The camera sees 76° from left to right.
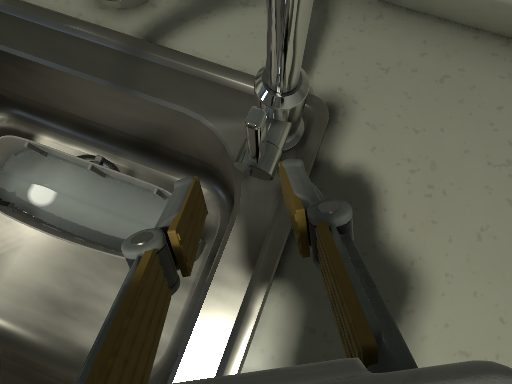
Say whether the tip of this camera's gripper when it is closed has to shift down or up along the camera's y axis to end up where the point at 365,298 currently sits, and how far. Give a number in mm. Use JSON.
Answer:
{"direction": "down", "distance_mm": 22}

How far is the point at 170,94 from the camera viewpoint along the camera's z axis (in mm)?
309

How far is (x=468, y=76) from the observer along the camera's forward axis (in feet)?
1.011

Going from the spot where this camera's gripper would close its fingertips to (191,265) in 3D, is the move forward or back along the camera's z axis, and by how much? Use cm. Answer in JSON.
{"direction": "back", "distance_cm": 2.8}

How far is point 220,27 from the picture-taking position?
326 millimetres

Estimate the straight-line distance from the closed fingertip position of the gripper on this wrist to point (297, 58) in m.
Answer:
0.086

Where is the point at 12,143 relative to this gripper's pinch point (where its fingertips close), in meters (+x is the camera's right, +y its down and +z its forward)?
(-0.330, -0.073, 0.285)

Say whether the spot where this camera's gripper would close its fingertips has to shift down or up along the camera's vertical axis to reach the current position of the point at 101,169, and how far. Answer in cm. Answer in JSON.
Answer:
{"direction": "up", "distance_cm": 3.6}

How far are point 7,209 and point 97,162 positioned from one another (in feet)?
0.444

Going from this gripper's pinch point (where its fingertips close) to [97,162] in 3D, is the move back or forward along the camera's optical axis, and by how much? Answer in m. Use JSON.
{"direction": "forward", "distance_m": 0.271}

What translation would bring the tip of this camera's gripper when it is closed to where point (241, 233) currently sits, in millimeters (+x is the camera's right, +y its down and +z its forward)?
(-5, 30, 107)

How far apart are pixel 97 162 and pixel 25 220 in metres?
0.116

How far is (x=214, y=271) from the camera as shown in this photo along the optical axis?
273 mm

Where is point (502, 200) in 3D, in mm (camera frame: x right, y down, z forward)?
(210, 7, 282)

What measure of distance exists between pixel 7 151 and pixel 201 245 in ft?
1.016

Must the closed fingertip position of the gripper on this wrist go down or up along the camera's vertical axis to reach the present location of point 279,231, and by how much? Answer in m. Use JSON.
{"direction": "down", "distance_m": 0.027}

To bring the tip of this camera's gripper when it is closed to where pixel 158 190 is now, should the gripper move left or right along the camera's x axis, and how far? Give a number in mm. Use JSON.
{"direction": "left", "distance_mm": 119}

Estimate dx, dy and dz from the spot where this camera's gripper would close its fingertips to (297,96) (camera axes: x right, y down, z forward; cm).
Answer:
(3.5, -6.9, 4.6)

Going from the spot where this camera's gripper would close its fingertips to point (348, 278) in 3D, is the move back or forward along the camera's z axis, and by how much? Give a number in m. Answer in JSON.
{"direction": "back", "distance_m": 0.081}

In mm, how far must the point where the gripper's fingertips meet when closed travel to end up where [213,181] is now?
299
